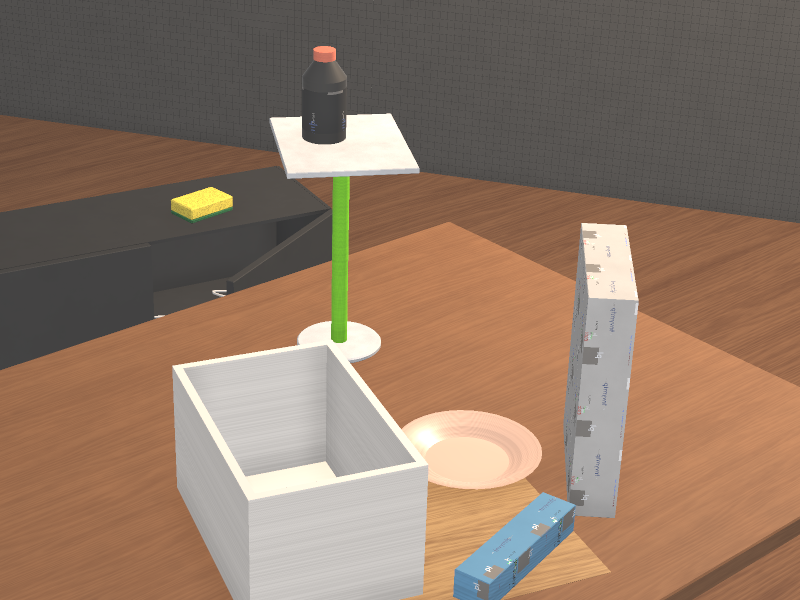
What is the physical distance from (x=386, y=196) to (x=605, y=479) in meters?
2.675

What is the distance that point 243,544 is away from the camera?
1629mm

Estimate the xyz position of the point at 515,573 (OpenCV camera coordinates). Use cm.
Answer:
(12.9, 30.6, 173.7)

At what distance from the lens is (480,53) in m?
4.428

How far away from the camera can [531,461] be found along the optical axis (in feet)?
6.400

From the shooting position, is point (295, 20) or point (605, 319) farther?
point (295, 20)

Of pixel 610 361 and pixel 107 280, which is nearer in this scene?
pixel 610 361

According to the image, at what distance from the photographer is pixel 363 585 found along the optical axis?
169.0 centimetres

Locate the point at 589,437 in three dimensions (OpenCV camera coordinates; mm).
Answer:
(223, 162, 1825)

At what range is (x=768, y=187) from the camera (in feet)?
14.292

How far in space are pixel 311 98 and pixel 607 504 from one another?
66.6cm

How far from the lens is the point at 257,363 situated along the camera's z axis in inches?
73.28

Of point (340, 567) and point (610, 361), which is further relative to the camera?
point (610, 361)

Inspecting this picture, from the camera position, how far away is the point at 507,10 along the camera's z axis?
14.277ft

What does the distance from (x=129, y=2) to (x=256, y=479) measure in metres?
3.036

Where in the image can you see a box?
[514, 549]

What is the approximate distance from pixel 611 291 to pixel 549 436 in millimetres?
338

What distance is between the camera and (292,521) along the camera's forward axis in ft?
5.300
